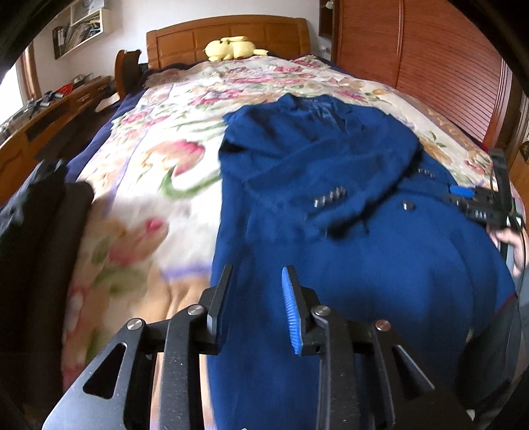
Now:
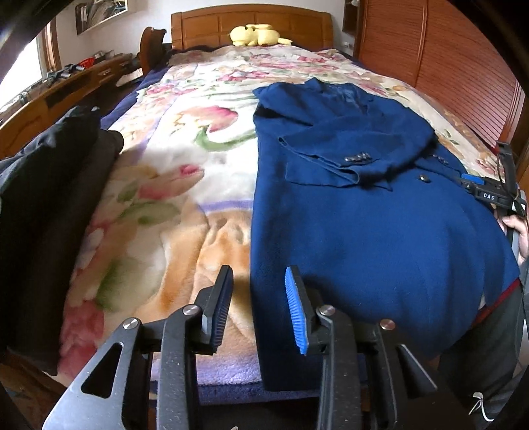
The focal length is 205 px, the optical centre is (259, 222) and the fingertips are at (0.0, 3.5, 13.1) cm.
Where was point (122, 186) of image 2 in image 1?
[95, 243]
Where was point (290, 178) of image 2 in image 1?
[251, 236]
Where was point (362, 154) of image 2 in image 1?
[336, 189]
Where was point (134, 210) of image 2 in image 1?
[106, 276]
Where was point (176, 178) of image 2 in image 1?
[142, 236]
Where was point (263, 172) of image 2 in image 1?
[223, 230]
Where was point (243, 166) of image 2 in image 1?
[207, 218]
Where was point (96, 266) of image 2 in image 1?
[81, 332]
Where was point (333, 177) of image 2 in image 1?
[301, 229]
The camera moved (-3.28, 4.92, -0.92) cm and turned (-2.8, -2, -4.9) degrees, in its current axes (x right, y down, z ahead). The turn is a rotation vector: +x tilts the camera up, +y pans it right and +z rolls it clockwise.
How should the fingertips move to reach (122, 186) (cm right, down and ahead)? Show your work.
Match in image 1: (95, 243)
Lens distortion: too large to triangulate
Depth: about 22.8 cm
Right of the camera: about -18.5 cm
Down from the camera: about -4.9 cm
Offset = (right, down, depth) - fingertips = (-18.5, -4.9, 22.8) - (0.0, 3.5, 13.1) = (-18.5, -8.4, 9.7) cm
Between the fingers? no
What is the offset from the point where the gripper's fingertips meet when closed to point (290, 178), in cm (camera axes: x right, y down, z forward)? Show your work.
Match in image 1: (251, 236)
Lens distortion: small
Without the rotation = (251, 236) rotated by (2.8, 2, 4.9) degrees = (257, 226)
Disparity in y = 226 - 178 = 48 px
Pixels from centre = 226 - 222 = 4 px
Depth = (focal length * move down - pixels from centre * move ahead) / disparity = (205 * 4.92 - 4 * (-0.92)) / 48 = (1008.6 - (-3.68)) / 48 = 1012.28 / 48 = 21.1 cm
Right of the camera = (x - centre x) * depth / focal length = (290 - 259) * 21.1 / 205 = 3.2 cm
Down from the camera = (y - centre y) * depth / focal length = (178 - 222) * 21.1 / 205 = -4.5 cm
Offset = (right, down, depth) - fingertips = (3.2, -4.5, 21.1) - (0.0, 3.5, 13.1) = (3.2, -8.0, 8.0) cm
Between the fingers? no
